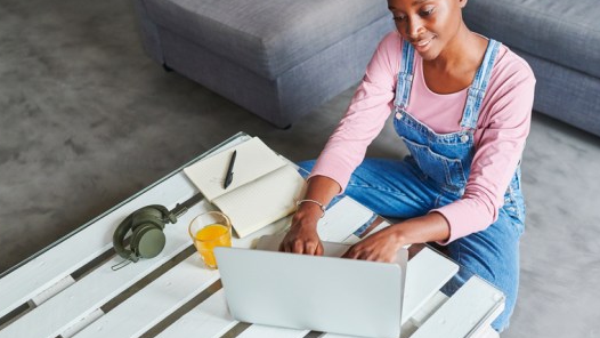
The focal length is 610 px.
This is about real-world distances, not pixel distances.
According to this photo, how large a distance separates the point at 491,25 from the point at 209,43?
3.13 feet

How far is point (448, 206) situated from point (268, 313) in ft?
1.31

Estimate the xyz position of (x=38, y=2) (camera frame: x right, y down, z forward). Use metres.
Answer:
(-1.40, -0.89, 3.27)

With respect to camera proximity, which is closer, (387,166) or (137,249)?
(137,249)

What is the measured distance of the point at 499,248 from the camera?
4.25 feet

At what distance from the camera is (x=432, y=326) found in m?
1.03

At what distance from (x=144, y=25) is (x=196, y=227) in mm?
1460

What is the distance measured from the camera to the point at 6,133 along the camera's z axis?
235 centimetres

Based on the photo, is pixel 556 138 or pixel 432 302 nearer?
pixel 432 302

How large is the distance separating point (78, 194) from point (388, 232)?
1.29 m

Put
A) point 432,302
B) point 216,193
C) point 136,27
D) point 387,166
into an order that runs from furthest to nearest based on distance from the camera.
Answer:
point 136,27 > point 387,166 > point 216,193 > point 432,302

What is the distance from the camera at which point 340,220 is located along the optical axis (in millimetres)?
1244

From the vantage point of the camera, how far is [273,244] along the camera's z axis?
1172mm

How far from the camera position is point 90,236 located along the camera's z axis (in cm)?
127

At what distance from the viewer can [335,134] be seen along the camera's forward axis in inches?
52.6

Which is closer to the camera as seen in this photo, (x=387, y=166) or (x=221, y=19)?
(x=387, y=166)

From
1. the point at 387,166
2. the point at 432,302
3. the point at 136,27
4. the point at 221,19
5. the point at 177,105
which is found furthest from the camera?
the point at 136,27

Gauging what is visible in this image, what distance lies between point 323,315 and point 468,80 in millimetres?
567

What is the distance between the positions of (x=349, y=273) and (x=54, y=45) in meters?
2.44

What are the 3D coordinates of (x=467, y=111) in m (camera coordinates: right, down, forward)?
(0.34, -0.12, 1.24)

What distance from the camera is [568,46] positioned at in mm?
1845

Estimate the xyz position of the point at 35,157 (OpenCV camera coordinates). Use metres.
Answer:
(-0.95, -0.04, 2.21)

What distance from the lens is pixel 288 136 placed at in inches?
84.6
